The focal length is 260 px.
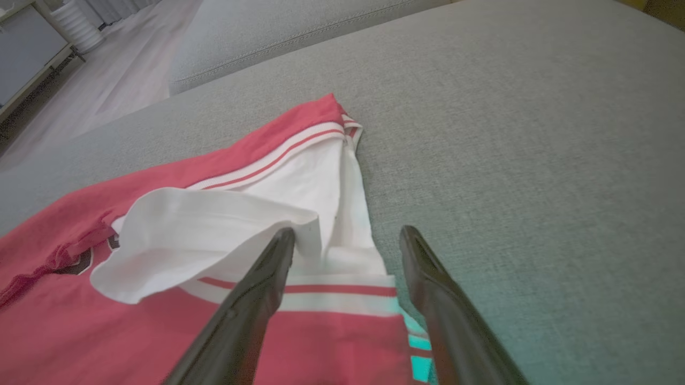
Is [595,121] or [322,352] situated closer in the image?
[322,352]

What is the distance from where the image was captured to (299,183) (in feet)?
0.524

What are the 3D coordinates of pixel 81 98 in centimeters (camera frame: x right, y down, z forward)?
(-168.6, -74.7, 161.4)

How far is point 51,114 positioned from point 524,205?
8.431ft

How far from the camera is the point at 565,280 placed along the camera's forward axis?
11.5 centimetres

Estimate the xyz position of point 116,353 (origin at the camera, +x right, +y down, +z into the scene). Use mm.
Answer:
(-120, 74, 134)

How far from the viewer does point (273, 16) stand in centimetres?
45.1

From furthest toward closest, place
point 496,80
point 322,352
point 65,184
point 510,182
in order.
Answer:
point 65,184 → point 496,80 → point 510,182 → point 322,352

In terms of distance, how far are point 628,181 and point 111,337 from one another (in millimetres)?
289

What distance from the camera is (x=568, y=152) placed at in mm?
147

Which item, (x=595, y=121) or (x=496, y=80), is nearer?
(x=595, y=121)

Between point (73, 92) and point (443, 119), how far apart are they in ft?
8.556

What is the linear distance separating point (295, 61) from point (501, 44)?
20.0 centimetres

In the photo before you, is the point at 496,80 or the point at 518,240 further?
the point at 496,80

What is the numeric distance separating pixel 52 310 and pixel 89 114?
1.854 metres

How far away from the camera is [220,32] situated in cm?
47.3

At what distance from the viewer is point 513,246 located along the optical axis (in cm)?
12.8

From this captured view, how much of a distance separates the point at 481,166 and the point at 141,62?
2269 millimetres

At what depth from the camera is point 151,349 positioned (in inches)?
5.18

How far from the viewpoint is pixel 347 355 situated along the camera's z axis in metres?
0.109

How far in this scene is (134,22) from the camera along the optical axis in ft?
8.133

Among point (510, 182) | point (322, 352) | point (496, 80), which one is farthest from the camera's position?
point (496, 80)

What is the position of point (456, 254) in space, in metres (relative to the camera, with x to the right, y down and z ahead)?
(0.057, 0.021, 0.132)
